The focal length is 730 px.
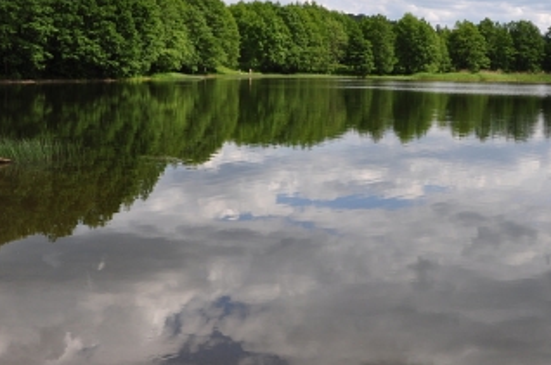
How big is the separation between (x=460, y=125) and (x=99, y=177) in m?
26.5

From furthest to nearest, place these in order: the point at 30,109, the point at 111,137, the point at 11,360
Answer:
the point at 30,109
the point at 111,137
the point at 11,360

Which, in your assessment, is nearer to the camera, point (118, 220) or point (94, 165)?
point (118, 220)

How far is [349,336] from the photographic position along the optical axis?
38.2ft

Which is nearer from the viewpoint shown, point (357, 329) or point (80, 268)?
point (357, 329)

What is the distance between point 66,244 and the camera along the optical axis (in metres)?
16.5

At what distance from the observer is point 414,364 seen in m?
10.7

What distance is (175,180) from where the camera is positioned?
24.5 meters

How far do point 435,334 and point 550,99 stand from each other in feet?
237

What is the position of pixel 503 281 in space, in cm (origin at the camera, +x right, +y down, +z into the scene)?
(453, 195, 1467)

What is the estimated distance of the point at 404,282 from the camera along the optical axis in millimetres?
14373

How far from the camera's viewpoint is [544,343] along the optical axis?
1163 cm

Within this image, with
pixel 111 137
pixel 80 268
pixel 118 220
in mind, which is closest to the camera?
pixel 80 268

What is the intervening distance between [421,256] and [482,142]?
70.8 ft

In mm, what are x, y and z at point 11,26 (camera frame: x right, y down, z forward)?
(-26149, -15436, 71555)

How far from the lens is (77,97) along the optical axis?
57501 mm

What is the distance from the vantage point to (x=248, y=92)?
74798 millimetres

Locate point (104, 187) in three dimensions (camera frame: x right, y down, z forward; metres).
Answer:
(-5.32, 0.15, 22.83)

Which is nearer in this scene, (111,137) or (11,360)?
(11,360)

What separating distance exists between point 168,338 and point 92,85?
67.7m

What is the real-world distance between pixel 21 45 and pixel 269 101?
28.8 m

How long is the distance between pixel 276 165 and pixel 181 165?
12.0 feet

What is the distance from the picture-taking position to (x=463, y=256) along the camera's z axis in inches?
639
